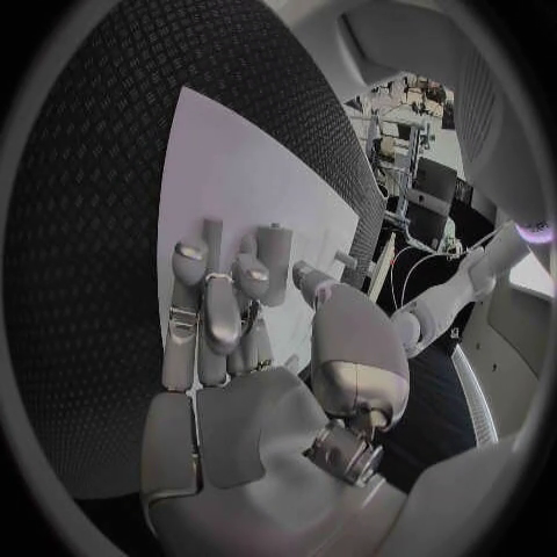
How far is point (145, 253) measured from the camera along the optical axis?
3.52 inches

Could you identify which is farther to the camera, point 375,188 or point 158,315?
point 375,188

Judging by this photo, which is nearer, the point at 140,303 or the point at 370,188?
the point at 140,303

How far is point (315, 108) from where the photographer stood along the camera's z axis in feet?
0.455

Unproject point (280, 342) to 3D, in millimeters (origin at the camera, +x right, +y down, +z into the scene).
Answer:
(10, 91, 262)

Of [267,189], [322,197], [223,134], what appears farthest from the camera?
[322,197]

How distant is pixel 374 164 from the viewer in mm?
907

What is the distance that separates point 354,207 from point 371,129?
107.8 cm

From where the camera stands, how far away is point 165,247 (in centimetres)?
9.5

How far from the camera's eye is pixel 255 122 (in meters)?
0.105

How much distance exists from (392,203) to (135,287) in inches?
83.10

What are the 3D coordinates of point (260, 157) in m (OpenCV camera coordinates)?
(-0.012, -0.084, 0.121)

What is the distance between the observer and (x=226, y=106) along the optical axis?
0.279 feet

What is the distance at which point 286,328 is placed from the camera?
10.16 inches

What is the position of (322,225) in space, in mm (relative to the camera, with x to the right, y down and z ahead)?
(71, -62, 222)

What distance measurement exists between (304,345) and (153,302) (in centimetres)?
32.6

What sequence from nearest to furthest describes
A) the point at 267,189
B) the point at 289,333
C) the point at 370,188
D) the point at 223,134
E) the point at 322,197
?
the point at 223,134 → the point at 267,189 → the point at 322,197 → the point at 289,333 → the point at 370,188

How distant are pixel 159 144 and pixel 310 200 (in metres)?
0.167

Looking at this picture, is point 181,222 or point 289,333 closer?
point 181,222

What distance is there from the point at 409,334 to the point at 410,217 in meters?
1.035

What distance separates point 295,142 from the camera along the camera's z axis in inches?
5.48

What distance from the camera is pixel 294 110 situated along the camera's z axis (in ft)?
0.404

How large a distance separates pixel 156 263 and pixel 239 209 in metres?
0.077
